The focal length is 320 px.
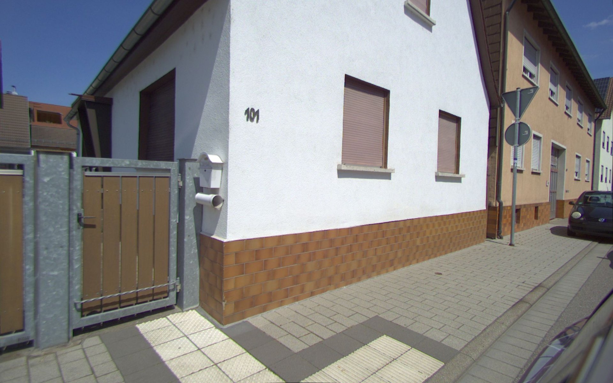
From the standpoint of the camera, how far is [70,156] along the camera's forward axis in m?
2.79

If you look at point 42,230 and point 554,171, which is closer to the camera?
point 42,230

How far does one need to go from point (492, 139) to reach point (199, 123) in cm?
823

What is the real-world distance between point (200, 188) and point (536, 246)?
823cm

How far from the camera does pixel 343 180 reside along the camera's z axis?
4381 millimetres

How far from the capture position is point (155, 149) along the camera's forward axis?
5.38 metres

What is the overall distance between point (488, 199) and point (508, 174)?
1.36 metres

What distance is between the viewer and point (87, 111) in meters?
6.95

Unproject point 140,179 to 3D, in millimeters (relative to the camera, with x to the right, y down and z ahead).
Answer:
(-1640, -79, 3213)

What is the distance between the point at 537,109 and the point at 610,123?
2419cm

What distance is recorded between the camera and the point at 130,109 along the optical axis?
604 centimetres

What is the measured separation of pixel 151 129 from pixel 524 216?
36.7ft

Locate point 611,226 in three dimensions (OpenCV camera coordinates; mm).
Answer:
(8778, 1055, 8989)

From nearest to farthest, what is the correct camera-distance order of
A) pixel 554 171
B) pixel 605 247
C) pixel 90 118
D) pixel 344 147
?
1. pixel 344 147
2. pixel 90 118
3. pixel 605 247
4. pixel 554 171

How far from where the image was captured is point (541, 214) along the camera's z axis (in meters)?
11.9

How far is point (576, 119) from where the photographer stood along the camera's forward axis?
53.6 ft

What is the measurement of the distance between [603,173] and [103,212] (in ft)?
110

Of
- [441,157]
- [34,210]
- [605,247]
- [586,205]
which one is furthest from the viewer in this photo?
[586,205]

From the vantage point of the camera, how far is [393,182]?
5.20 meters

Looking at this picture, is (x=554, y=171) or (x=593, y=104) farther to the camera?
(x=593, y=104)

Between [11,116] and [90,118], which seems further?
[11,116]

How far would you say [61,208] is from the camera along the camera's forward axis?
272 centimetres

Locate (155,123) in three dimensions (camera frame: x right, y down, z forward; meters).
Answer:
(-2.50, -1.05, 5.40)
